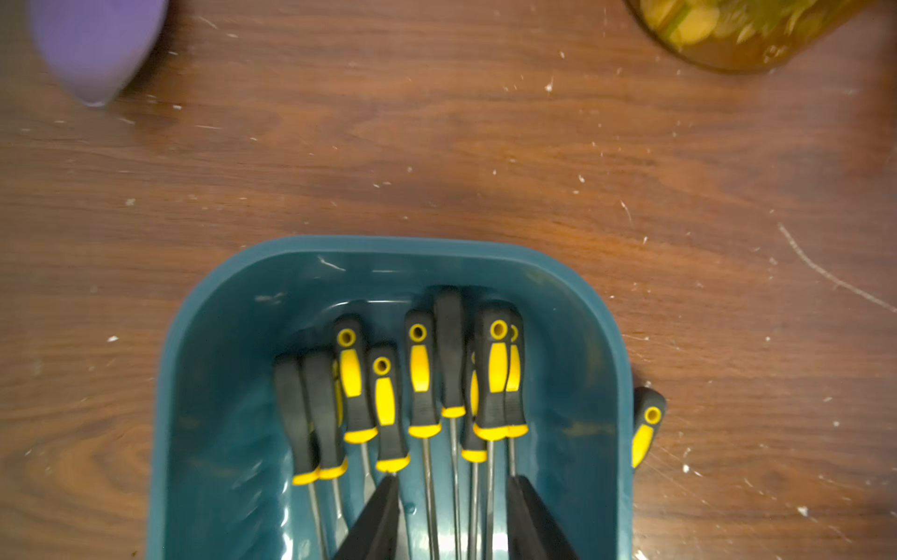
Q: The files at 422,379 are to the right of the end effector, true?
A: No
Q: Forward gap along the tool axis between gripper tips and the files at 422,379?
A: Approximately 0.062 meters
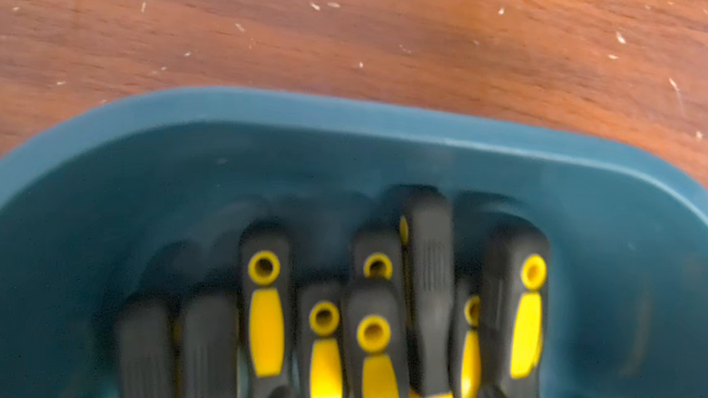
Q: Forward gap along the tool axis between gripper tips and the file tools at 378,376?
A: Approximately 0.012 meters
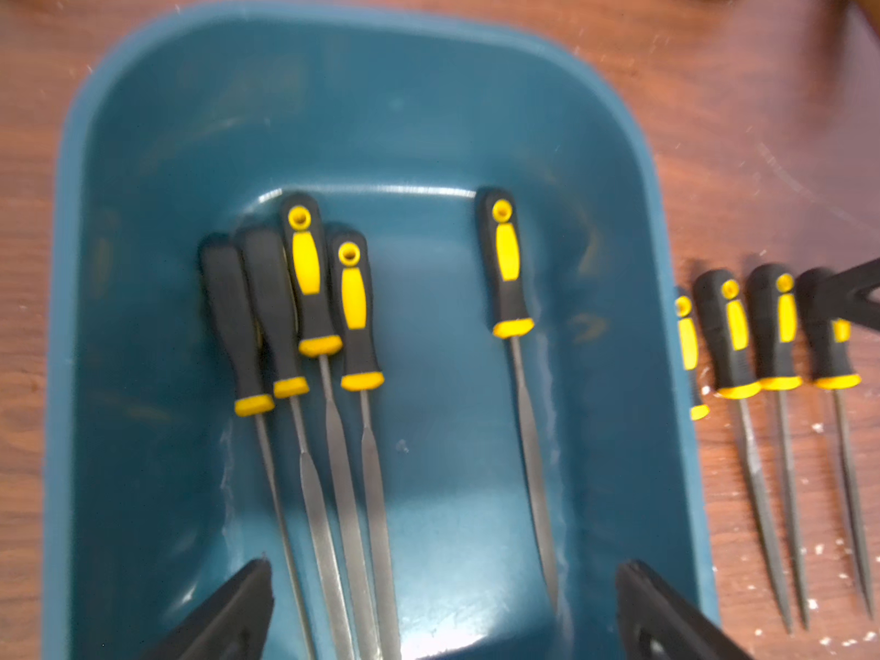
Q: Forward gap along the tool axis between gripper tips and the box at 151,144?
A: Approximately 0.057 meters
